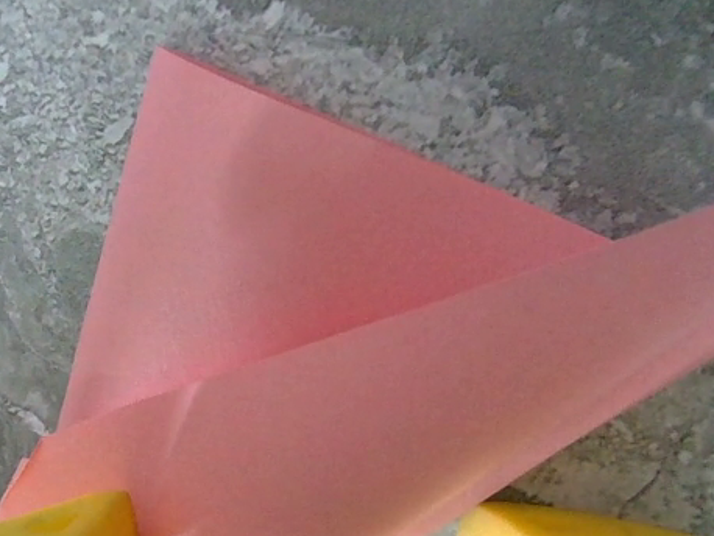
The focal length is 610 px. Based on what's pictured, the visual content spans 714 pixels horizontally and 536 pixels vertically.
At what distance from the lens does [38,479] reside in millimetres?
105

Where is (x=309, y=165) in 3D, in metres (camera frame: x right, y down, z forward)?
(-0.006, -0.013, 0.080)

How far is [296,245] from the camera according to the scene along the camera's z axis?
83 millimetres

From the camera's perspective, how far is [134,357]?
0.095 meters

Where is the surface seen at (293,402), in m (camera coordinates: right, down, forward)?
(-0.009, 0.018, 0.083)

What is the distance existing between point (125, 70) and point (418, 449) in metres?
0.067

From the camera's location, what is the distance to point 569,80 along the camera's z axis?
0.241 ft

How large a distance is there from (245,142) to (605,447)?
0.063 metres

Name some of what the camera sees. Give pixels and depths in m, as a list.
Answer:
- paper [321,382]: 0.081 m

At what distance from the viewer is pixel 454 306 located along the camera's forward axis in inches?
2.97

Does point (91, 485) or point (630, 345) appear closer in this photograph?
point (630, 345)

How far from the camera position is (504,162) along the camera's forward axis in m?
0.077

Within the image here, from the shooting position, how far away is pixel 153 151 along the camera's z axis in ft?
0.288

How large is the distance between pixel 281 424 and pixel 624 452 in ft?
0.150

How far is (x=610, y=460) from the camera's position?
83mm

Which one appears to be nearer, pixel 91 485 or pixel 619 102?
pixel 619 102

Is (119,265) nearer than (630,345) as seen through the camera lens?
No

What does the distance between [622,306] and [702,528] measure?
3.6cm
